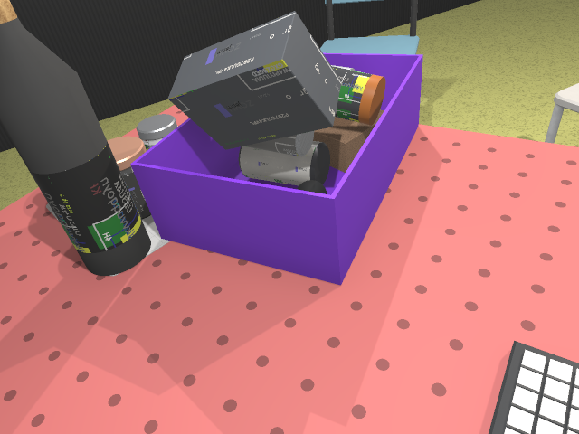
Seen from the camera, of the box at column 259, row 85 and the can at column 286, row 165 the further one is the can.
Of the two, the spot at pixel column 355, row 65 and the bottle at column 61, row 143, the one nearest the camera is the bottle at column 61, row 143.
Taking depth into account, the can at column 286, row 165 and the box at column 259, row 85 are 155 millimetres apart.
